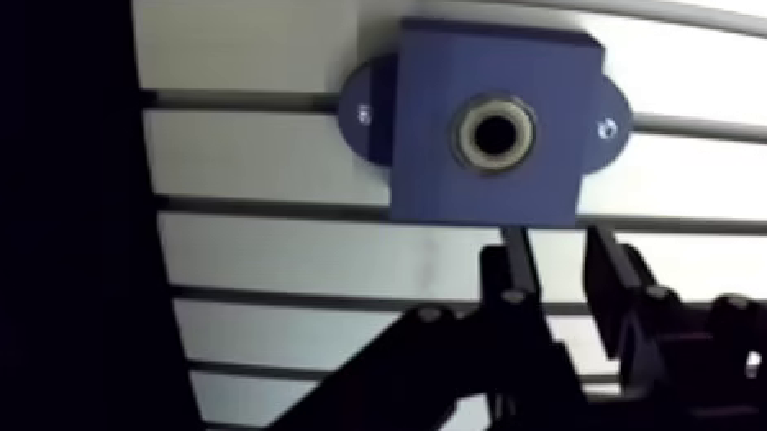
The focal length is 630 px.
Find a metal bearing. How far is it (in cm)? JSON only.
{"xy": [495, 122], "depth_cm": 23.3}
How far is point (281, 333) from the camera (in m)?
0.304
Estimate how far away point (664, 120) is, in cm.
27.0
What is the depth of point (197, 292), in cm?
29.5
